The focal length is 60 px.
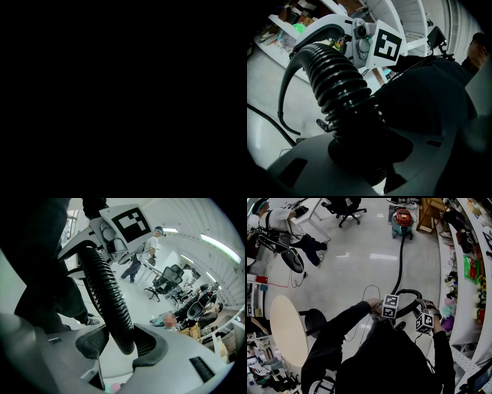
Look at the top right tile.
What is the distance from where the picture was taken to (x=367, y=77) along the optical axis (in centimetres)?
90.4

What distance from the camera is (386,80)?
980mm
